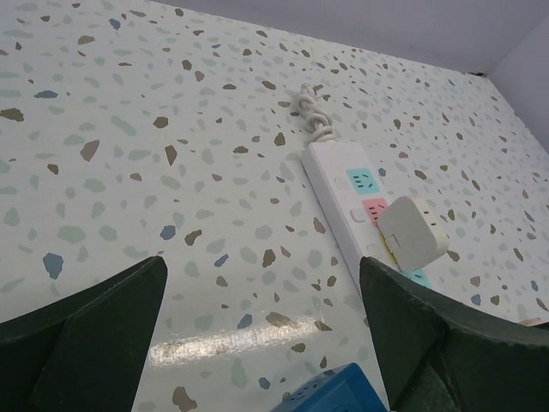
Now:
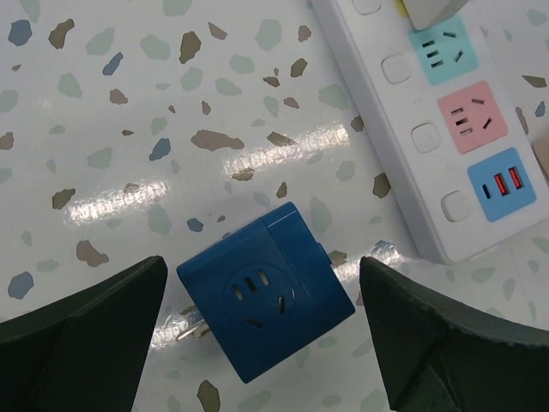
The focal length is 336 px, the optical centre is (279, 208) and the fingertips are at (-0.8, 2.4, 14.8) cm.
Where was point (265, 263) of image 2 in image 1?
[349, 406]
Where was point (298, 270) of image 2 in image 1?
out of view
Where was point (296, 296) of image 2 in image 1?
out of view
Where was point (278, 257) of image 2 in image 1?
[356, 403]
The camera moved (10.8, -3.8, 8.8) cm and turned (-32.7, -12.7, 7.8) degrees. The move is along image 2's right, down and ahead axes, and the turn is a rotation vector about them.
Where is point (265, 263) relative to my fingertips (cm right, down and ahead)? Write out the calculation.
In image 1: (349, 406)
Lens distortion: small
With the camera's turn undone = (349, 406) rotated by (32.7, 12.7, -7.8) degrees = (430, 186)
Disparity in x = 430 − 265 = 165 px
Pixels from centre = 430 − 279 = 151 px
Depth = (focal length × move right − pixels from centre × move ahead) ÷ disparity = (336 × 10.8 − 151 × 8.8) ÷ 165 = (3628.8 − 1328.8) ÷ 165 = 2300 ÷ 165 = 13.9 cm
Right of the camera = (x − centre x) × depth ÷ focal length = (265 − 279) × 13.9 ÷ 336 = -0.6 cm
Down from the camera = (y − centre y) × depth ÷ focal length = (263 − 208) × 13.9 ÷ 336 = 2.3 cm
From the fingertips = (right, down, depth) − fingertips = (-0.6, 2.3, 13.9) − (-0.8, 2.4, 14.8) = (0.2, -0.1, -0.9) cm
Between the fingers? yes
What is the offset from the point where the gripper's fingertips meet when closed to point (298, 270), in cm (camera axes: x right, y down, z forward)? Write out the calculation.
In image 1: out of view, so can't triangulate
Depth by eye ≈ 14.4 cm
Right of the camera = (x − centre x) × depth ÷ focal length = (298 − 279) × 14.4 ÷ 336 = 0.8 cm
Down from the camera = (y − centre y) × depth ÷ focal length = (270 − 208) × 14.4 ÷ 336 = 2.7 cm
From the fingertips = (right, down, depth) − fingertips = (0.8, 2.7, 14.4) − (-0.8, 2.4, 14.8) = (1.6, 0.3, -0.4) cm
Between the fingers? yes
